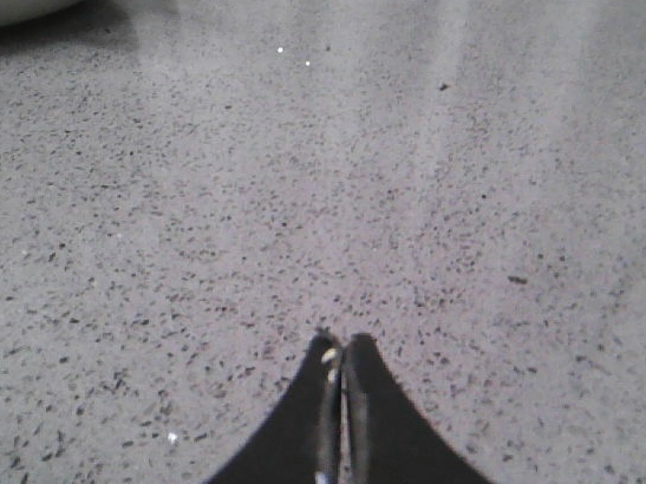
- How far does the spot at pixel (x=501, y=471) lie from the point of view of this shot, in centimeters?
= 14.4
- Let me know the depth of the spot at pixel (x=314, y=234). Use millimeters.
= 212
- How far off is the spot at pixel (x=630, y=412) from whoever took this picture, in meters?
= 0.159
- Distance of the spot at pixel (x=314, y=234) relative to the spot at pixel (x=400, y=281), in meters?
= 0.038
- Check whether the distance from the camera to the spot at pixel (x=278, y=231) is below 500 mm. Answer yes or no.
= Yes
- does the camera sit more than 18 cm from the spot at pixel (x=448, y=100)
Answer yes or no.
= Yes
